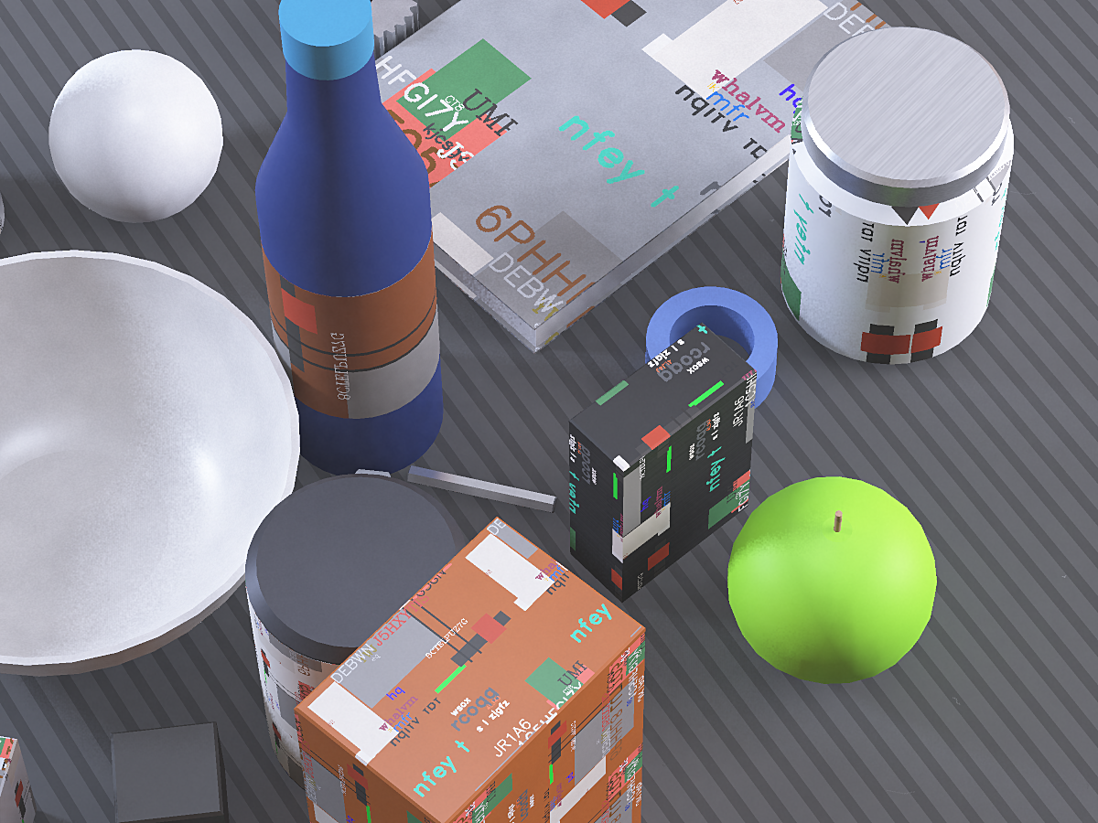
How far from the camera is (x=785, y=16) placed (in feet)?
4.631

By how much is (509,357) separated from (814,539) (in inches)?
7.00

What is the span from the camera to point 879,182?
124.5cm

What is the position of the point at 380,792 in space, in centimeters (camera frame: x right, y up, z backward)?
(-5.1, -11.5, -105.9)

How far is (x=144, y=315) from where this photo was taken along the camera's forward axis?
130.5 centimetres

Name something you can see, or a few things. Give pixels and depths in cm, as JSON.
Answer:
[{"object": "box", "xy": [661, 461], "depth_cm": 122.1}]

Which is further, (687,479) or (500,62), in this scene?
(500,62)

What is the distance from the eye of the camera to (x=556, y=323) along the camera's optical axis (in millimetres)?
1340

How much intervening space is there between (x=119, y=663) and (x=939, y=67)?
1.190ft

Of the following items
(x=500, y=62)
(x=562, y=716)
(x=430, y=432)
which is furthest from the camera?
(x=500, y=62)

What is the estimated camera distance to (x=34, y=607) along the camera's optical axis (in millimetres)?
1275

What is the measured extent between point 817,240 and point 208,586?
255mm

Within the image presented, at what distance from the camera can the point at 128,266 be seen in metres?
1.294

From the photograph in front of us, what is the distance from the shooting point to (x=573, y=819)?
1129mm

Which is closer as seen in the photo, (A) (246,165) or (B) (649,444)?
(B) (649,444)

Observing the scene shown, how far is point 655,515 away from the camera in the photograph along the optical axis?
1247 mm

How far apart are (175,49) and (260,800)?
346mm

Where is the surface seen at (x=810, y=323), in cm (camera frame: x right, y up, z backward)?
(9.9, 3.3, -133.0)
